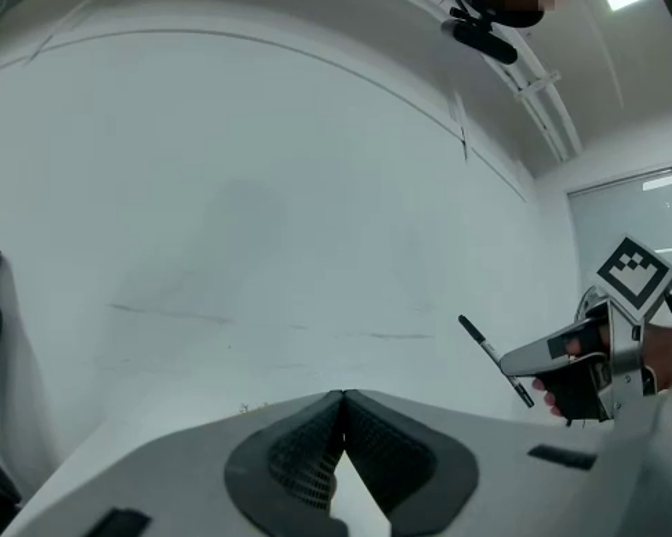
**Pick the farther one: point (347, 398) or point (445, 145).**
Of point (347, 398) and point (445, 145), the more distant from the viewpoint is point (445, 145).

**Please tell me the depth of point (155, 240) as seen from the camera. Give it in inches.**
Relative to the camera, point (155, 240) sits at a depth of 17.5 inches.

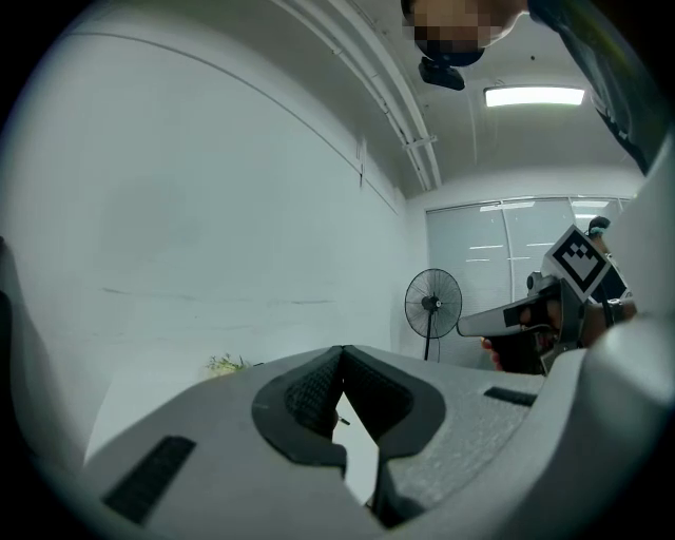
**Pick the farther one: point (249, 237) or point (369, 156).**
Of point (249, 237) and point (369, 156), the more distant from the viewpoint is point (369, 156).

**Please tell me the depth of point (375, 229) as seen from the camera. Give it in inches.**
Relative to the camera, point (375, 229) sits at a depth of 59.7 inches.

